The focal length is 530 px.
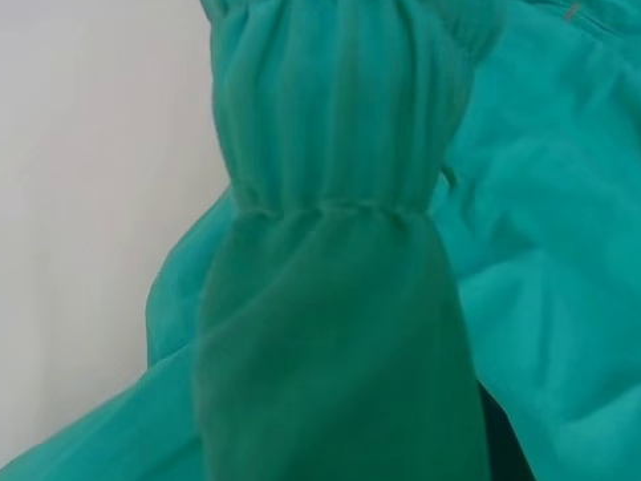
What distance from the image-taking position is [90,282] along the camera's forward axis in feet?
0.60

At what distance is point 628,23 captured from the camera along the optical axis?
0.639ft

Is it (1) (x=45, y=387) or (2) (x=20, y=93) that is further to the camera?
(2) (x=20, y=93)

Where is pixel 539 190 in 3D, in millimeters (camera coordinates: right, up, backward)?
(74, 17, -178)

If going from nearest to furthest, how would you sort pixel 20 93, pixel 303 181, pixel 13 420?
pixel 303 181, pixel 13 420, pixel 20 93

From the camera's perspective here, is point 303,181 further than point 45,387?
No

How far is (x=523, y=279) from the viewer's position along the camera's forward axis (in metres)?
0.17

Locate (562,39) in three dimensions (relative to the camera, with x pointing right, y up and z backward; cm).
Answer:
(8.8, 7.4, -19.4)

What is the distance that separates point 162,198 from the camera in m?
0.19

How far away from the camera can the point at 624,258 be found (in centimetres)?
16.9

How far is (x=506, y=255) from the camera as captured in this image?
0.17 meters

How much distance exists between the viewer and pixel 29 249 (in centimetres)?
19.7

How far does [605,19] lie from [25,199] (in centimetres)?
23.5

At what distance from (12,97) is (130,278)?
4.65 inches

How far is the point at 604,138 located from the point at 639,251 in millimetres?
42

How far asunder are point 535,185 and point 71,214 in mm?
170

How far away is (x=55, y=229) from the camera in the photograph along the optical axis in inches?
7.78

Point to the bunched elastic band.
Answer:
[339, 106]
